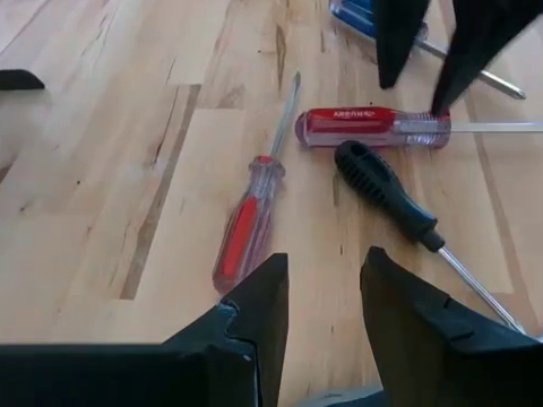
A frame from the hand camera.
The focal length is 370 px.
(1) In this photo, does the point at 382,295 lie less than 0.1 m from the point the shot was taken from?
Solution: yes
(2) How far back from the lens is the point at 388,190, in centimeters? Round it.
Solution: 23 cm
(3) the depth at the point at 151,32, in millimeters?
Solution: 387 mm
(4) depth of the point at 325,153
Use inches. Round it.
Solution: 11 in
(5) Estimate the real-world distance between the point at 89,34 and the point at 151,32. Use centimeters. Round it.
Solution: 7 cm
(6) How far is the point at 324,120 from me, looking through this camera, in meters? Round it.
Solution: 0.26 m
